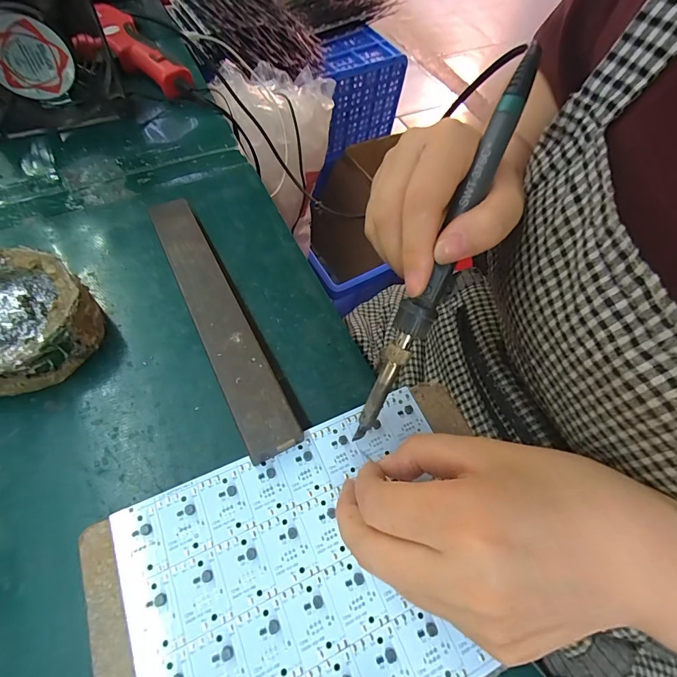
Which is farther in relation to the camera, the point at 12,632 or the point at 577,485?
the point at 12,632

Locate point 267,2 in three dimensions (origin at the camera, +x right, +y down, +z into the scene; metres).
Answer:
(-0.160, -0.751, 0.818)

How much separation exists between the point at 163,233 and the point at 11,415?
14.6 cm

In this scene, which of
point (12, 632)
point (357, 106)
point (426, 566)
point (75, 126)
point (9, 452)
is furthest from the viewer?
point (357, 106)

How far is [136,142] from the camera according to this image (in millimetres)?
333

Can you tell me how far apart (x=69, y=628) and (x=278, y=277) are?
225 mm

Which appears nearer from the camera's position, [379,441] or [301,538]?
[301,538]

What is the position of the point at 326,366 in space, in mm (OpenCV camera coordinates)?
(-9, 18, 257)

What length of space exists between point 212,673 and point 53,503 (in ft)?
0.388

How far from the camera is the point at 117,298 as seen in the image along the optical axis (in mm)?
262

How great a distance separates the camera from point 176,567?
0.182m

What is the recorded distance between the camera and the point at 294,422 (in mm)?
203

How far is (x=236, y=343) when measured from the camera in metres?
0.226

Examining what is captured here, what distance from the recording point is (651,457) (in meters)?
0.161

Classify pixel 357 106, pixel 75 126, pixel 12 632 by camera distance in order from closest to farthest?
1. pixel 12 632
2. pixel 75 126
3. pixel 357 106

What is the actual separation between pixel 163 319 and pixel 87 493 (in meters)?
0.113

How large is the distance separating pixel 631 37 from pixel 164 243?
0.271 metres

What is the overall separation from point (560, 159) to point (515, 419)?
166 mm

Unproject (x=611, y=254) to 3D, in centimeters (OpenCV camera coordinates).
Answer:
(10.4, -3.3, 15.3)

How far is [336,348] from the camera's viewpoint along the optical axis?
0.263 meters

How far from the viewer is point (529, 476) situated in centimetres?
15.2

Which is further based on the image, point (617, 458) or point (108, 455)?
point (108, 455)

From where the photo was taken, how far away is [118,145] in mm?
329
